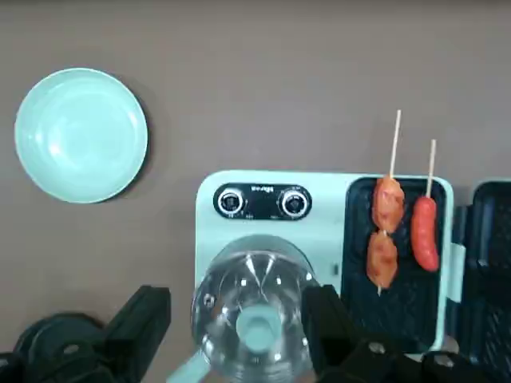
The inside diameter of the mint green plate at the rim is 19 cm.
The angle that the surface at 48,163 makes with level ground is 16 degrees.
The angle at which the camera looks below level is 87 degrees.
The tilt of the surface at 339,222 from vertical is 87 degrees.
